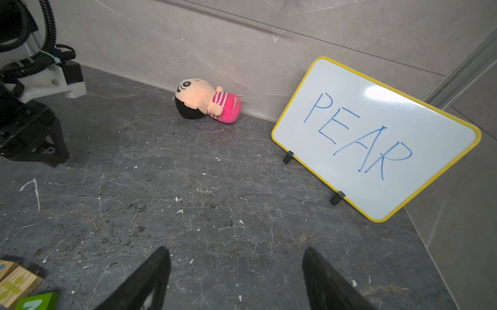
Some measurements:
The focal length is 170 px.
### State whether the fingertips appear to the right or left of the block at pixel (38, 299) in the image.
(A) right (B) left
(A)

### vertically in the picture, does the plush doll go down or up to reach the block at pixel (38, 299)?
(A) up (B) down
(B)

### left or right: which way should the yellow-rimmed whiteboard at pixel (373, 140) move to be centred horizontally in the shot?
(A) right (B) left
(B)

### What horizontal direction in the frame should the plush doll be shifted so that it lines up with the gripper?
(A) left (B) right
(B)

